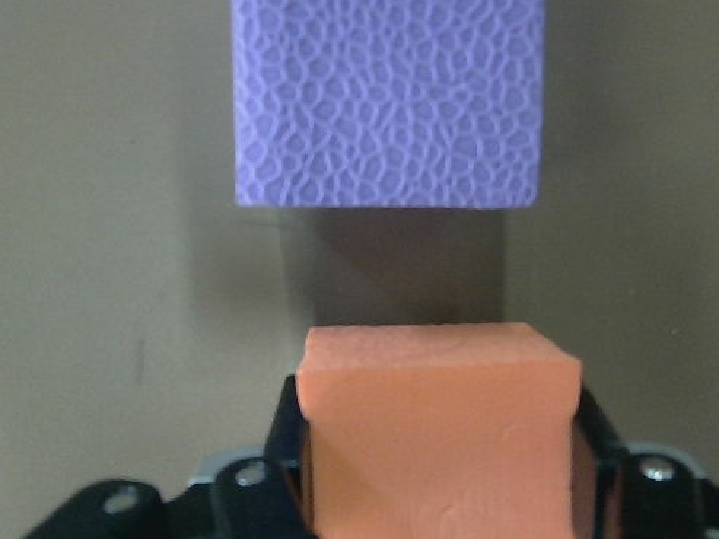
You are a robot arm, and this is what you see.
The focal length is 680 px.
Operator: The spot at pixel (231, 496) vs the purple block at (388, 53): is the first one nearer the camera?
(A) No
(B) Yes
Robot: B
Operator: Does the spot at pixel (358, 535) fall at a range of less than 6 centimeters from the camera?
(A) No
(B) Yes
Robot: A
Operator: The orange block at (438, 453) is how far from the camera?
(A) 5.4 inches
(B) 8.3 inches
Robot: A
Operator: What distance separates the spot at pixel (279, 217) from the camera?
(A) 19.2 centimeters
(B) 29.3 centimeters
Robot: A
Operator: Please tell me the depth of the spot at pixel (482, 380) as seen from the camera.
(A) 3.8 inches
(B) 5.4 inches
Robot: B
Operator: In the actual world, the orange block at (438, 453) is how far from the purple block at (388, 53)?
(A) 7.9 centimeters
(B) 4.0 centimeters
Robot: A
